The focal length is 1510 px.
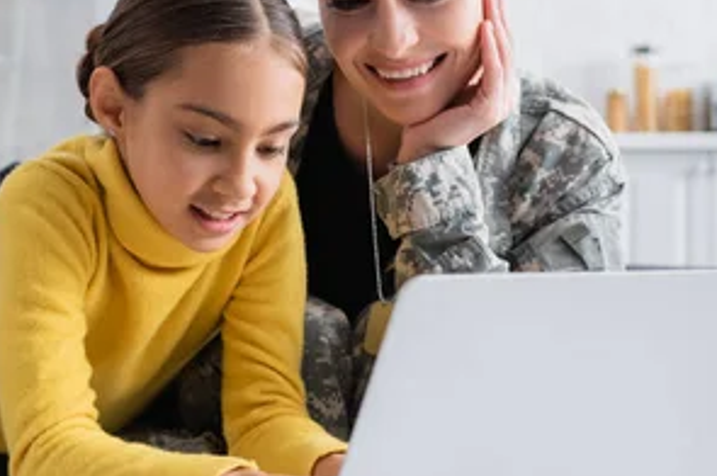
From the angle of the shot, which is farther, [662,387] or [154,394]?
[154,394]

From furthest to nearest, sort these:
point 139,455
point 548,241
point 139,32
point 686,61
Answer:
point 686,61 > point 548,241 > point 139,32 > point 139,455

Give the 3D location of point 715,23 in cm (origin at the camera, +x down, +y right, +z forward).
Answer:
(-71, 118, 491)

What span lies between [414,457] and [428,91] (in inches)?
27.5

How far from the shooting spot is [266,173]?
125cm

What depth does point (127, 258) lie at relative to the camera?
1345mm

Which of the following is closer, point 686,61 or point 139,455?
point 139,455

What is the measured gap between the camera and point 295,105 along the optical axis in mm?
1265

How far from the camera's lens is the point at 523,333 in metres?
0.85

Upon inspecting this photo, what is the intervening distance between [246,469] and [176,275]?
0.37 m

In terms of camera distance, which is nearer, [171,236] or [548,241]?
[171,236]

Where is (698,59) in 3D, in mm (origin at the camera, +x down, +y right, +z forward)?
(-587, 1118, 4914)

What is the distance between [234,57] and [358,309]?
1.70 ft

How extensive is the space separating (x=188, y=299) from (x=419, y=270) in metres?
0.25

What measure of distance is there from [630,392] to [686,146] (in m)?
3.41

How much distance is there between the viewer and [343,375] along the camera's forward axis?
159cm

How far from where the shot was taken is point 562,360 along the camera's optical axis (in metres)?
0.87

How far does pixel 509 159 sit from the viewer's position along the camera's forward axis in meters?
1.64

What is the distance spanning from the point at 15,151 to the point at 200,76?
392 centimetres

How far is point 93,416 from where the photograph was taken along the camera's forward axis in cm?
120

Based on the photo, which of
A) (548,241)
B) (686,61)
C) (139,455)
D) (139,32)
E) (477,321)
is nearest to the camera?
(477,321)

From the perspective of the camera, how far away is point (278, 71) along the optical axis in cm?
124

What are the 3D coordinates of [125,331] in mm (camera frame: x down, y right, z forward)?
(84, -211, 1376)
